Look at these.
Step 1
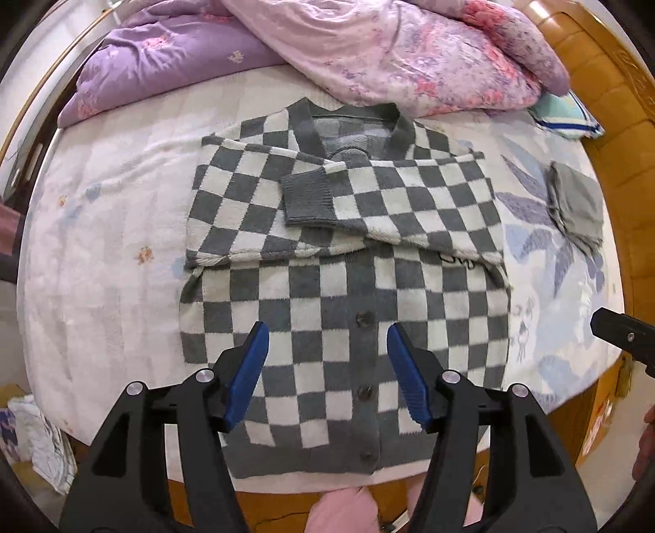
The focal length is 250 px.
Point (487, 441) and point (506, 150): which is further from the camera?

point (506, 150)

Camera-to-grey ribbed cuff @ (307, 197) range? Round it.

37 centimeters

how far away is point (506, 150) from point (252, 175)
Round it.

60 centimeters

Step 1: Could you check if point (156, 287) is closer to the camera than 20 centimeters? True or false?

false

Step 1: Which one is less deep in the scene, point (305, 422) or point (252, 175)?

point (305, 422)

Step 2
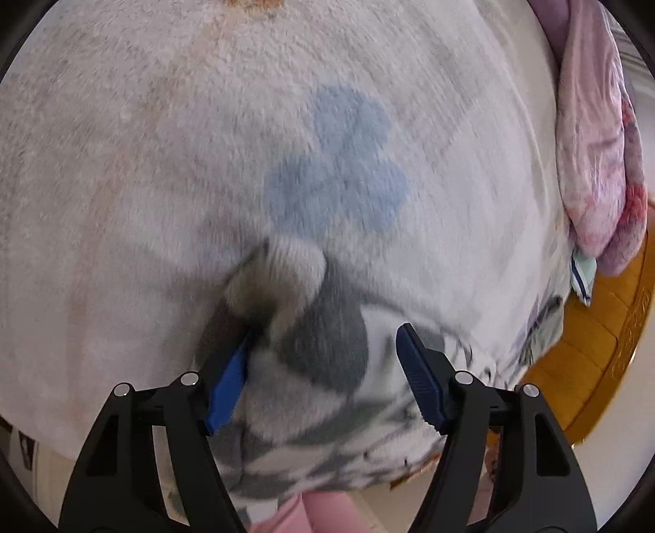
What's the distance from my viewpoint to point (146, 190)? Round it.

9 centimeters

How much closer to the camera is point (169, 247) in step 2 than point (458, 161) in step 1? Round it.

32 centimeters

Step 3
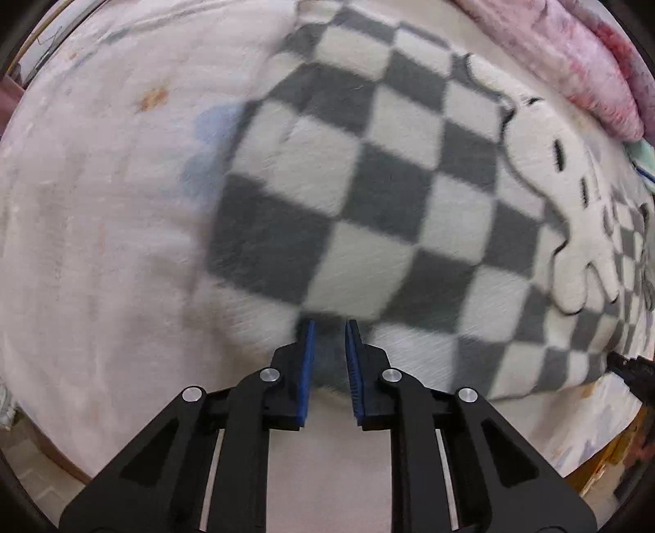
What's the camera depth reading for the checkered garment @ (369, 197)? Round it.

13 centimeters

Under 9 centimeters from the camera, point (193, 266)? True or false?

false

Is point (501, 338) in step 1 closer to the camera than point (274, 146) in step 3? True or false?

false

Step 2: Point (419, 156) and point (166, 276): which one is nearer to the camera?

point (166, 276)

